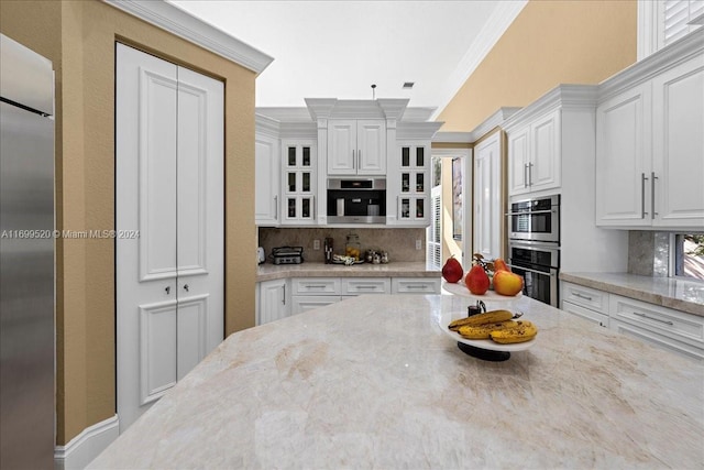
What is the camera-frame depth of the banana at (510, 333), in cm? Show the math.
Edge pixels: (489, 338), (536, 328)
Real size across the line of sight ≈ 12.5 cm
Size in pixels = √((536 − 489)² + (338 − 328)²) = 48 px
Focal length ≈ 330 px
Depth = focal length × real size ÷ size in pixels = 330 × 12.5 ÷ 48 = 85.9 cm
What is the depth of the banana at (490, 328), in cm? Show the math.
Edge pixels: (456, 331), (519, 324)
Real size across the line of sight ≈ 17.5 cm
Size in pixels = √((519 − 456)² + (331 − 324)²) = 63 px
Depth = focal length × real size ÷ size in pixels = 330 × 17.5 ÷ 63 = 91.7 cm
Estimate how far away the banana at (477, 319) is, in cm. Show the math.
Edge pixels: (448, 325), (514, 313)
Real size across the line of sight ≈ 19.3 cm
Size in pixels = √((514 − 448)² + (325 − 313)²) = 67 px
Depth = focal length × real size ÷ size in pixels = 330 × 19.3 ÷ 67 = 95.1 cm
